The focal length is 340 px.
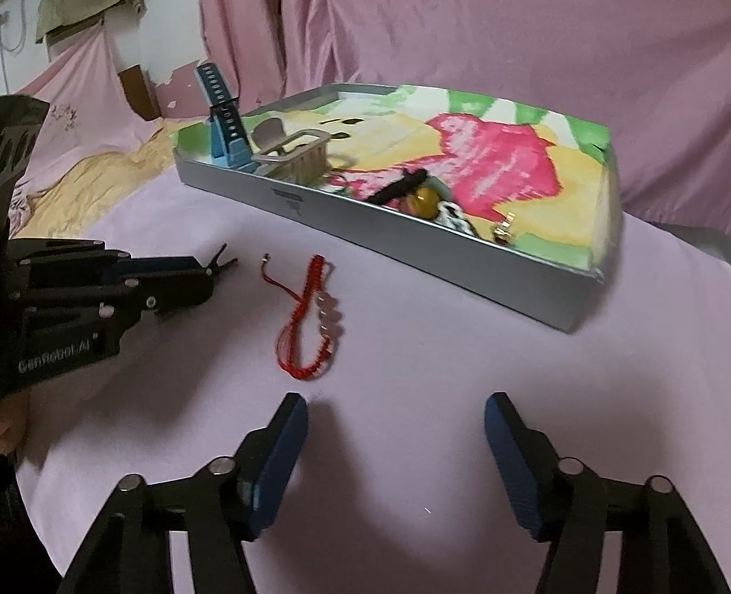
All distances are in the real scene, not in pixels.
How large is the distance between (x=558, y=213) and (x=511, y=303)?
10.2cm

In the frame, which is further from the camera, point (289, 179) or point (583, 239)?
point (289, 179)

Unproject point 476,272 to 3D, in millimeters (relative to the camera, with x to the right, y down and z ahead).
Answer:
(49, -11, 144)

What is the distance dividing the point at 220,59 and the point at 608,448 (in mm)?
1973

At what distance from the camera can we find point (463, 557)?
3.25 inches

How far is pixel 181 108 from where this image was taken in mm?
1777

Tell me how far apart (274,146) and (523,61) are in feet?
2.692

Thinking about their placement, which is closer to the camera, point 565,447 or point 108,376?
point 565,447

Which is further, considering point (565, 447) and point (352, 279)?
point (352, 279)

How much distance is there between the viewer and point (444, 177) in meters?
0.236

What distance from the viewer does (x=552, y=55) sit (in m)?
0.604

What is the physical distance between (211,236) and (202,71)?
0.141 m

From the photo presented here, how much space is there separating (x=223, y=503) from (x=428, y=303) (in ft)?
0.400

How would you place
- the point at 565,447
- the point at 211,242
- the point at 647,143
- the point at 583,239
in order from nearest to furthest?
1. the point at 565,447
2. the point at 583,239
3. the point at 211,242
4. the point at 647,143

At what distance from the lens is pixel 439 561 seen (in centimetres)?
8.2

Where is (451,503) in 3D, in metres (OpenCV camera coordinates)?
(0.028, 0.070, 0.096)

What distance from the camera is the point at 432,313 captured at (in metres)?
0.152

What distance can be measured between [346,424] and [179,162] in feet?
0.900

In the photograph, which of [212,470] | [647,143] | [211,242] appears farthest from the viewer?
[647,143]

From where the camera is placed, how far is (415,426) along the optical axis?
117 mm

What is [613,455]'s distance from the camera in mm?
96

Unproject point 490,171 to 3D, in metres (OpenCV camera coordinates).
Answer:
(0.099, -0.103, 0.246)

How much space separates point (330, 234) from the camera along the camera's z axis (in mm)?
193
